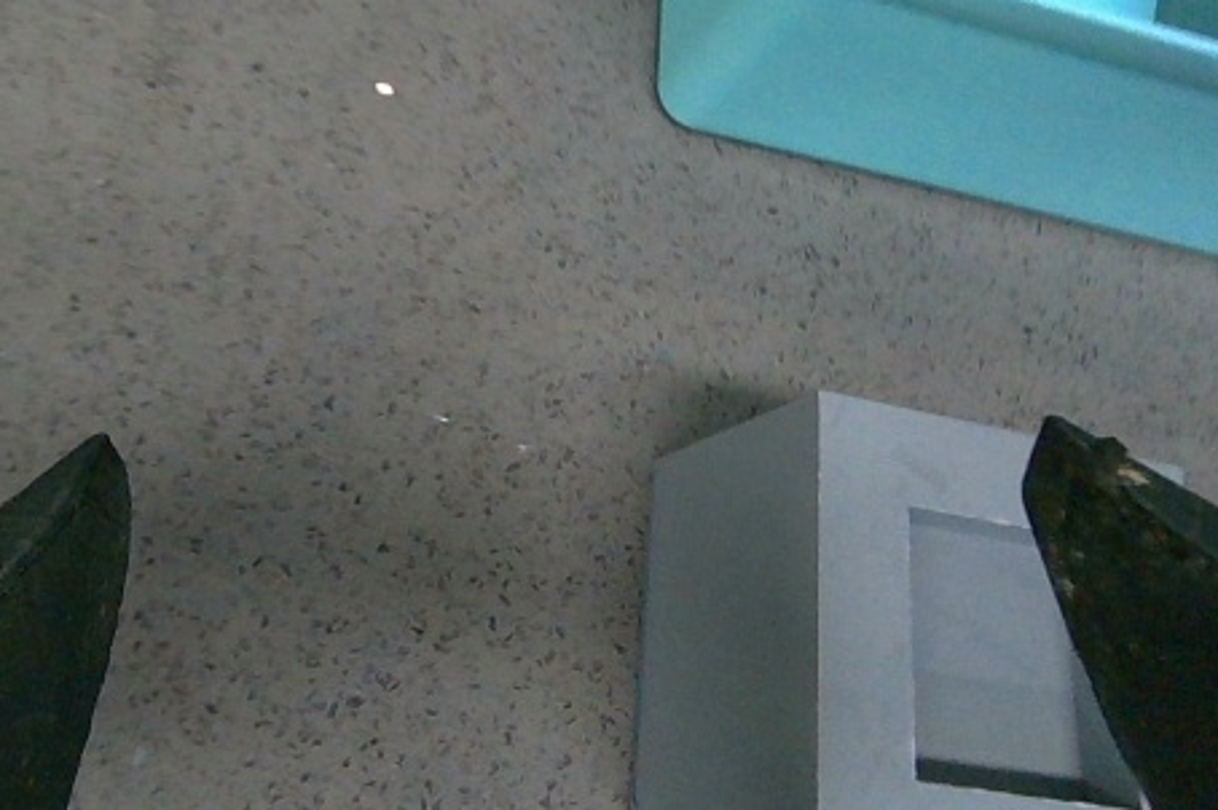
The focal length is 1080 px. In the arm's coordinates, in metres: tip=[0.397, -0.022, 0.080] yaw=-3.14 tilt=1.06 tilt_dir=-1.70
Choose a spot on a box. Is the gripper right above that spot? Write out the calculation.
Box: at (870, 722)
Going straight down, the gripper lands at: (316, 702)
Gap right in the picture ≈ 0.088 m
Gap up in the picture ≈ -0.009 m
Picture right, in the arm's axes = (cos(yaw), sin(yaw)) = (cos(-3.14), sin(-3.14)) = (-1.000, -0.002)
Picture up, in the arm's axes = (-sin(yaw), cos(yaw)) = (0.002, -1.000)
Move = gap right · picture right + gap up · picture up = 0.088 · (-1.000, -0.002) + (-0.009) · (0.002, -1.000) = (-0.088, 0.009) m
Goal = tip + move = (0.397, -0.022) + (-0.088, 0.009) = (0.309, -0.013) m
Distance to move = √((-0.088)² + 0.009²) = 0.088 m
Lined up (within 0.02 m)? 0.088 ≥ 0.02, so no
